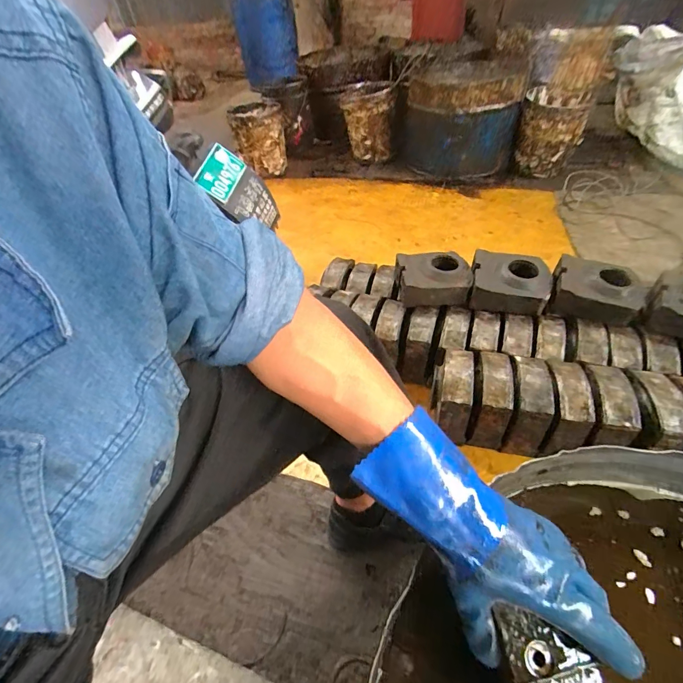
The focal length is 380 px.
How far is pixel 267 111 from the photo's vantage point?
94.71 inches

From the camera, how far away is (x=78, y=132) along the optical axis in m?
0.190

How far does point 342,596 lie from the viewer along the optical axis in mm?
692

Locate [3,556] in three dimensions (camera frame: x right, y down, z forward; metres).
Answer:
(-0.150, 0.095, 0.171)

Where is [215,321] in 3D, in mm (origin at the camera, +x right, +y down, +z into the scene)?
(-100, -16, 304)

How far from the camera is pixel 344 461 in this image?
1.542 ft

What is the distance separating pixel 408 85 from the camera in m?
2.251

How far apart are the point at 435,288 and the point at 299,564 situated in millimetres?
698

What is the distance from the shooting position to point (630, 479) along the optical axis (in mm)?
473

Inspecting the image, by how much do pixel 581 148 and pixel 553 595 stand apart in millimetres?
2588

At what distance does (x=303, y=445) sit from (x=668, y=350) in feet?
2.885

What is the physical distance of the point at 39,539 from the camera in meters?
0.186

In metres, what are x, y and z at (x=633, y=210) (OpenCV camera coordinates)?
(1.344, -0.605, 1.767)

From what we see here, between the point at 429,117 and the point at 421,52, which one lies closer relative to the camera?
the point at 429,117

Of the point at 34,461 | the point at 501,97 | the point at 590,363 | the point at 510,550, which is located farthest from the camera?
the point at 501,97

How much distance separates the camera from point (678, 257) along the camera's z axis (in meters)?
1.446

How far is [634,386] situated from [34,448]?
0.984 m

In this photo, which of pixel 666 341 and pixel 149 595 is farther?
pixel 666 341

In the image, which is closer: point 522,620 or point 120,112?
point 120,112

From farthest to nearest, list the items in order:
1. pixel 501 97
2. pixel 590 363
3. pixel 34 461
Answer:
pixel 501 97
pixel 590 363
pixel 34 461

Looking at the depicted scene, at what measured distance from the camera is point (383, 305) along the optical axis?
1078 millimetres

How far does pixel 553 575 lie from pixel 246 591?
1.979ft

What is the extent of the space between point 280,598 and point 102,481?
2.006 ft
